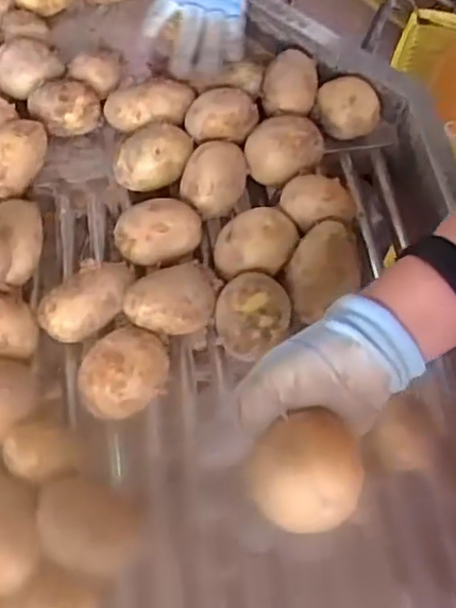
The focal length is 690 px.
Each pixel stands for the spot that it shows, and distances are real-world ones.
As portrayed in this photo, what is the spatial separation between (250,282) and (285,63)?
252 mm

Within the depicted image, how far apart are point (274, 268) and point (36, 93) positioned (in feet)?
0.939

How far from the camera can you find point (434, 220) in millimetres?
697

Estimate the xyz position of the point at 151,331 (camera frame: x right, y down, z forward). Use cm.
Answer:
(-6.1, 2.1, 55.0)

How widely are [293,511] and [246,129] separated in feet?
1.236

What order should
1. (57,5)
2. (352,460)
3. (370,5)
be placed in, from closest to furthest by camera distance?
(352,460) < (57,5) < (370,5)

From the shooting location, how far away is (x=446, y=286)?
423 mm

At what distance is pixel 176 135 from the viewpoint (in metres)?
0.622

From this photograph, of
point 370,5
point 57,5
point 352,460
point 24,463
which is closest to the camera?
point 352,460

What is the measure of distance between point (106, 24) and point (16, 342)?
39.7 centimetres

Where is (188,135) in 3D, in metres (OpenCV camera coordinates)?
(-0.037, -0.156, 0.627)

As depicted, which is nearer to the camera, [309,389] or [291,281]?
[309,389]

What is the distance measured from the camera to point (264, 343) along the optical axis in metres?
0.536

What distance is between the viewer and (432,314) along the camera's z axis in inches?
16.73

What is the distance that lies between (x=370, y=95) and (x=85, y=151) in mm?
283

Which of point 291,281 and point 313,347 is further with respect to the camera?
point 291,281

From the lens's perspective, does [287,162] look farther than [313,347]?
Yes

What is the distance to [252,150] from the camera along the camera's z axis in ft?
2.020

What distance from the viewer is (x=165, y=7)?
64.7 centimetres

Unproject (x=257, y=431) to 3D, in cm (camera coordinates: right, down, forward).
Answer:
(1.7, 7.0, 38.9)

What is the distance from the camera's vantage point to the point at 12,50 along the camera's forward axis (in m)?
0.653

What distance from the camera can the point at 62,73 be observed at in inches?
26.55

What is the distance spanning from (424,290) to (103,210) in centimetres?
33.9
